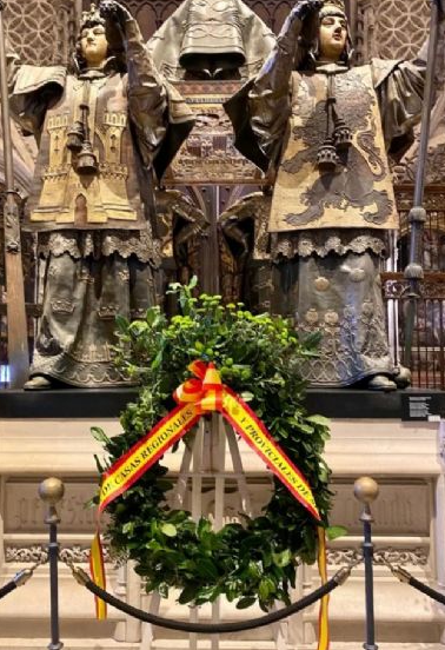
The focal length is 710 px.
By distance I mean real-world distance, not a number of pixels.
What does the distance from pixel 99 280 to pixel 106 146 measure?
26.9 inches

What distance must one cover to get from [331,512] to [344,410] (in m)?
0.45

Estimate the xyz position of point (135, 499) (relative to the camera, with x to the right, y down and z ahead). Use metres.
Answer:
(-0.25, 0.50, 2.03)

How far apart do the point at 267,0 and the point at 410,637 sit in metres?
10.1

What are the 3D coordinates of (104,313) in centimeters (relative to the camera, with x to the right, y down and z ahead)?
(-58, -5, 348)

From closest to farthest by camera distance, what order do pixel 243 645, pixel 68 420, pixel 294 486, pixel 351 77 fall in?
pixel 294 486 → pixel 243 645 → pixel 68 420 → pixel 351 77

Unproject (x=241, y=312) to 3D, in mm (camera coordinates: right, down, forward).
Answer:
(59, -37, 2155)

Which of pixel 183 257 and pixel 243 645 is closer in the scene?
pixel 243 645

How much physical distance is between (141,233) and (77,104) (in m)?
0.75

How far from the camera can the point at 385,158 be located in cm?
355

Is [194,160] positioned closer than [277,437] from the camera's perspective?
No

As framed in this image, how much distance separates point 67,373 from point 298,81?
1888mm

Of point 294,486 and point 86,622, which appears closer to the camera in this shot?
point 294,486

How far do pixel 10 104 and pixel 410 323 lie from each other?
2432 mm

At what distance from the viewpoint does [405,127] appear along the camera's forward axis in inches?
145

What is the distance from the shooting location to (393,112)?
364cm

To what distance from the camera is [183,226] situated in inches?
184

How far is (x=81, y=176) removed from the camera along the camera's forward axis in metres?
3.52

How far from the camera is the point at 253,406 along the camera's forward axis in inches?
80.9

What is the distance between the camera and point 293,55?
3403 mm

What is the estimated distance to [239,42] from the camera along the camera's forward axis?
4.89 metres

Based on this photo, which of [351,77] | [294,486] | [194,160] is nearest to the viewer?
[294,486]

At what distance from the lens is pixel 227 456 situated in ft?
9.14
